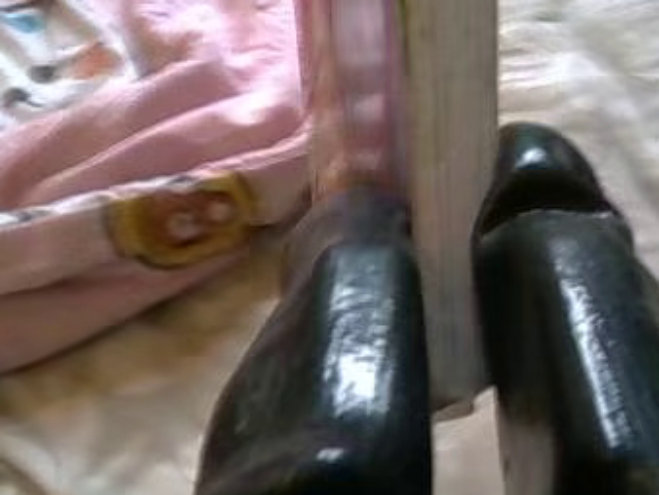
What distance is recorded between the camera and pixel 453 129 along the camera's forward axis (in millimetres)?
78

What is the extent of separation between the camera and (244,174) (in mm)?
403

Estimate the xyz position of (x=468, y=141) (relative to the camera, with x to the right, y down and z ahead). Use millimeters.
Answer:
(14, -11, 78)

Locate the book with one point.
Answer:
(441, 43)

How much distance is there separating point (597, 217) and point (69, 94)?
0.476m

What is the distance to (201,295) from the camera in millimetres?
417

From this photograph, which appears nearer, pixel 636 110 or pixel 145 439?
pixel 145 439

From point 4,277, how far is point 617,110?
13.46 inches

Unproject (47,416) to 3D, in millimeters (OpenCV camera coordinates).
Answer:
(-134, 81, 389)

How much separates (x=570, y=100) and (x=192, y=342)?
0.261 meters

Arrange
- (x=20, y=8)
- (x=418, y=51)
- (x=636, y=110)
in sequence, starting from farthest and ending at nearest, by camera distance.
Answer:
(x=20, y=8) > (x=636, y=110) > (x=418, y=51)

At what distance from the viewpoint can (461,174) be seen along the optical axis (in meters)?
0.079

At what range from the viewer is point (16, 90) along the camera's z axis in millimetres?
523

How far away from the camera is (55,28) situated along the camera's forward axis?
54.7 cm

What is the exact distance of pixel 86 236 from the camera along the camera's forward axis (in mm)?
387

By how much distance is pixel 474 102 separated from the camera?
77mm

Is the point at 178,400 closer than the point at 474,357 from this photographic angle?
No

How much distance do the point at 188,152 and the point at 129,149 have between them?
29 millimetres
